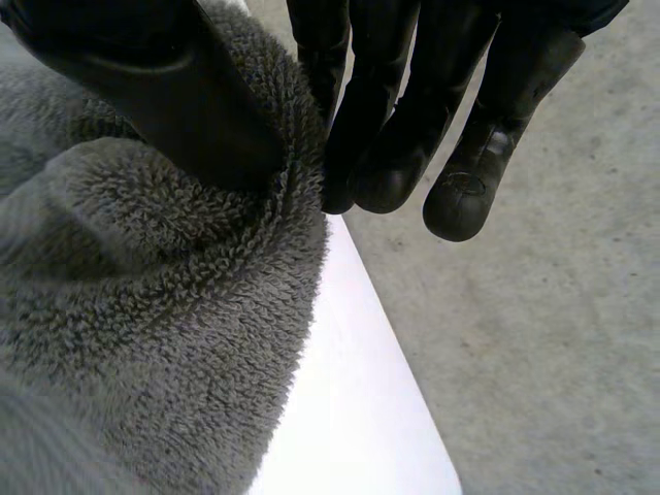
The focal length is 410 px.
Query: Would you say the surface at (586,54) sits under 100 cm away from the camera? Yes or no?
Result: yes
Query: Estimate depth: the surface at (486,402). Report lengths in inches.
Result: 26 in
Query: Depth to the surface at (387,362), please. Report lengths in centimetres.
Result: 67 cm
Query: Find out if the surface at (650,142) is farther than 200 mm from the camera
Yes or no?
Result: yes
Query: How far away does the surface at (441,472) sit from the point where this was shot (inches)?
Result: 26 in
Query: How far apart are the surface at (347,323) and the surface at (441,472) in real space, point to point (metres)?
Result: 0.30 m
